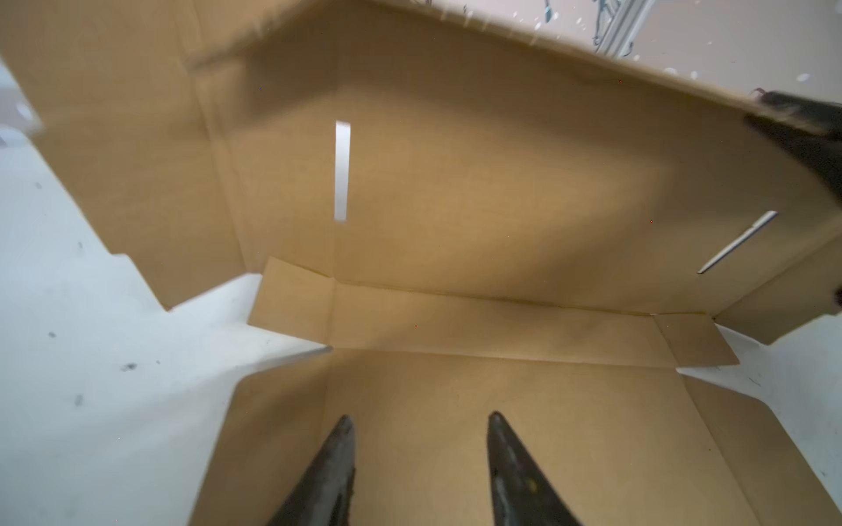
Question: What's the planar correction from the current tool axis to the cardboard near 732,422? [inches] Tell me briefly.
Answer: Move the gripper 9.1 inches right and 4.4 inches down.

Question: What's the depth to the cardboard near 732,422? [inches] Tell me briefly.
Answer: Roughly 8.6 inches from the viewpoint.

